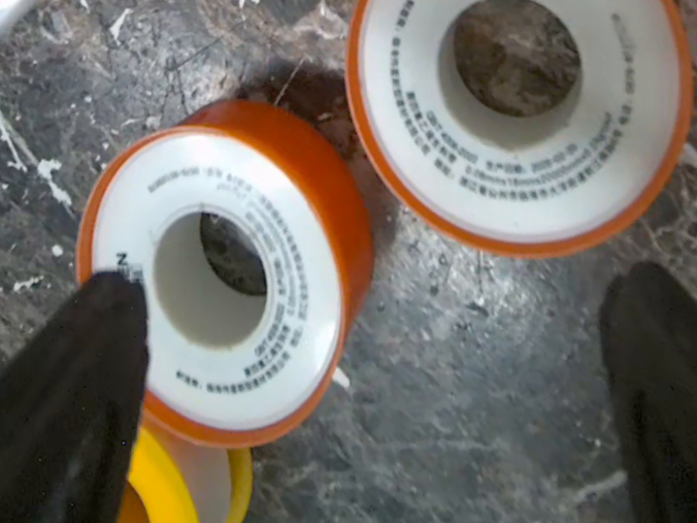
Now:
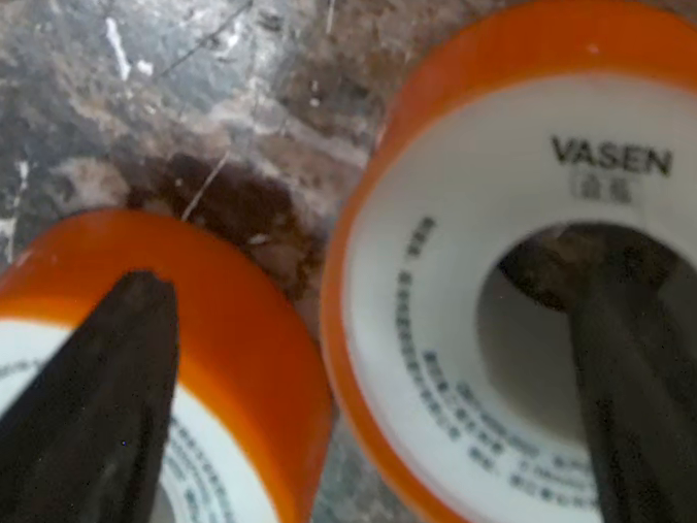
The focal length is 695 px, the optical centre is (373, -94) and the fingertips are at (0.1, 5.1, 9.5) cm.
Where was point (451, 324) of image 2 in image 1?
[423, 71]
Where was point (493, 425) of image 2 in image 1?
[449, 141]
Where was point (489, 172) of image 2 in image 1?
out of view
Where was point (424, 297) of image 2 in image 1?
[407, 54]
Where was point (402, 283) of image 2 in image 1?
[394, 45]
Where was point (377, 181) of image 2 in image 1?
out of view
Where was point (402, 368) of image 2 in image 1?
[394, 106]
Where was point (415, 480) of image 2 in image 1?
[404, 187]
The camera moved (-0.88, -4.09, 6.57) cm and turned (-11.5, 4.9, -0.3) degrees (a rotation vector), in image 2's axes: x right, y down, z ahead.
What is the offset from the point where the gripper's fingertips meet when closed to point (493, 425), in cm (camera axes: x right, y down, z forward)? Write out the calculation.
Same point in image 1: (449, 141)
Lens distortion: small
Corrected for the turn = (449, 141) rotated by (11.5, -4.9, 0.3) degrees = (386, -7)
Disparity in y = -7 − 425 = -432 px
Pixels from centre = -7 − (-94) = 87 px
Depth = (focal length × move down − pixels from centre × move ahead) / disparity = (695 × (-4.09) − 87 × 6.57) / (-432) = (-2842.55 − 571.59) / (-432) = -3414.14 / (-432) = 7.9 cm
Right of the camera ≈ 1.4 cm
Down from the camera ≈ 5.5 cm
Offset = (right, down, depth) − fingertips = (1.4, 5.5, 7.9) − (0.1, 5.1, 9.5) = (1.3, 0.4, -1.6) cm
Between the fingers? yes
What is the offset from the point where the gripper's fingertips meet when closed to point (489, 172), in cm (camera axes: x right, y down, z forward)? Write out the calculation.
Same point in image 1: out of view, so can't triangulate
Depth ≈ 8.2 cm
Right of the camera ≈ 1.4 cm
Down from the camera ≈ 2.9 cm
Offset = (right, down, depth) − fingertips = (1.4, 2.9, 8.2) − (0.1, 5.1, 9.5) = (1.3, -2.2, -1.3) cm
Between the fingers? no
